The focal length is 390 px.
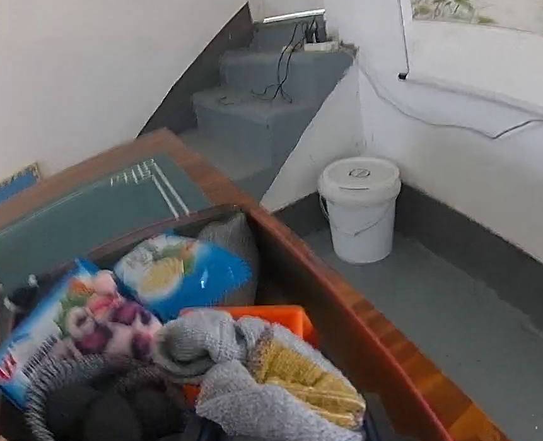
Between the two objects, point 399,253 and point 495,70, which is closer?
point 495,70

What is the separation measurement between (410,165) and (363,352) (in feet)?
4.41

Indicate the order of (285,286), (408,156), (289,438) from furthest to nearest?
(408,156)
(285,286)
(289,438)

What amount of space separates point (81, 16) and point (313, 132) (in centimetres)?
136.2

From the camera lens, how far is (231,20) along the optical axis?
2034 millimetres

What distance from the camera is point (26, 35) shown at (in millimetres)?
1519

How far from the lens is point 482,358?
968 millimetres

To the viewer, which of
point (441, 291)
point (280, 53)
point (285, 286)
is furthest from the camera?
point (280, 53)

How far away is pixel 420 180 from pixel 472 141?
30.7cm

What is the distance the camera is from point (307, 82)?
4.740 feet

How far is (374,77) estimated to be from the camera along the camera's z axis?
137.3cm

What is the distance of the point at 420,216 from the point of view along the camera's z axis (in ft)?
4.64

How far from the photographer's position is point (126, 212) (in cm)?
44.4

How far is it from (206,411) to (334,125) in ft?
4.98

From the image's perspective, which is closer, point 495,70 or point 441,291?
point 495,70

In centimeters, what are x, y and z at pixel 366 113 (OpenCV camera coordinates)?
(37.3, -44.4, 149.7)

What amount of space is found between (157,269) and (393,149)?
4.543ft

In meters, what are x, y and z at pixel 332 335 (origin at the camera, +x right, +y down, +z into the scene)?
(0.030, 0.056, 0.185)

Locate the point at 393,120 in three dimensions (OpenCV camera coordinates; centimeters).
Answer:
(44.4, -38.8, 137.4)

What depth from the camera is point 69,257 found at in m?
0.38

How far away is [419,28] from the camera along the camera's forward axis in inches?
42.60

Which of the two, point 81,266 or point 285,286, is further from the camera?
point 285,286

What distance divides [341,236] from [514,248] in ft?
2.12
